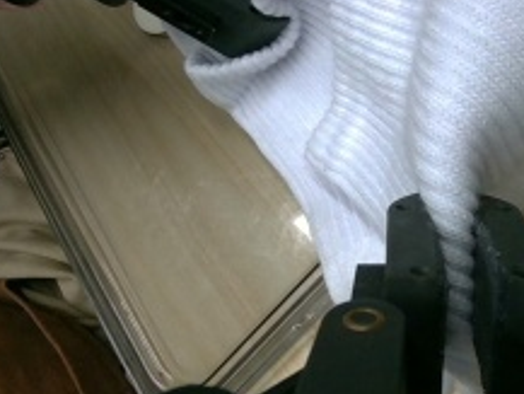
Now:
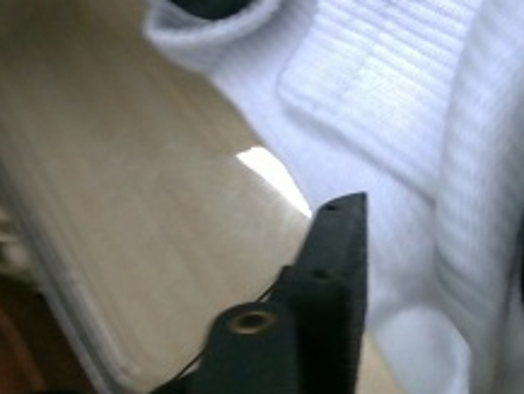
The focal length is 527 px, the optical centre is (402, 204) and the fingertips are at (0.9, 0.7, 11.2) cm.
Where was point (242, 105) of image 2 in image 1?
[260, 143]
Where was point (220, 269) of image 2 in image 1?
[244, 286]
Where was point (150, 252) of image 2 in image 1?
[184, 276]
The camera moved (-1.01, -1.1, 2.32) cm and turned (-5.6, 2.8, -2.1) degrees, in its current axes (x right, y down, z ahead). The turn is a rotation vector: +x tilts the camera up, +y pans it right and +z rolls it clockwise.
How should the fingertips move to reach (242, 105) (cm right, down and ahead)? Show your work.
Match in image 1: (260, 143)
Lens distortion: small
Corrected for the turn = (260, 143) rotated by (5.6, -2.8, 2.1) degrees = (233, 83)
Shift in y = 83 − 105 = -22 px
Pixels from centre = 83 − 204 = -121 px
Depth = (focal length × move down − pixels from centre × move ahead) / shift = (527 × (-1.1) − (-121) × 2.32) / (-22) = (-579.7 − (-280.72)) / (-22) = -298.98 / (-22) = 13.6 cm
Right of the camera = (x − centre x) × depth / focal length = (242 − 402) × 13.6 / 527 = -4.1 cm
Down from the camera = (y − centre y) × depth / focal length = (105 − 204) × 13.6 / 527 = -2.6 cm
Offset = (right, down, depth) − fingertips = (-4.1, -2.6, 13.6) − (0.9, 0.7, 11.2) = (-5.0, -3.3, 2.4) cm
Between the fingers? no
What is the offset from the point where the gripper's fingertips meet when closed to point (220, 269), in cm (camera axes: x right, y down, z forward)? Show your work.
Match in image 1: (244, 286)
Lens distortion: small
Corrected for the turn = (244, 286) rotated by (5.6, -2.8, 2.1) degrees = (215, 228)
Shift in y = 228 − 269 = -41 px
Pixels from centre = 228 − 204 = 24 px
Depth = (focal length × move down − pixels from centre × move ahead) / shift = (527 × (-1.1) − 24 × 2.32) / (-41) = (-579.7 − 55.68) / (-41) = -635.38 / (-41) = 15.5 cm
Right of the camera = (x − centre x) × depth / focal length = (220 − 402) × 15.5 / 527 = -5.4 cm
Down from the camera = (y − centre y) × depth / focal length = (269 − 204) × 15.5 / 527 = 1.9 cm
Offset = (right, down, depth) − fingertips = (-5.4, 1.9, 15.5) − (0.9, 0.7, 11.2) = (-6.3, 1.2, 4.3) cm
Between the fingers? no
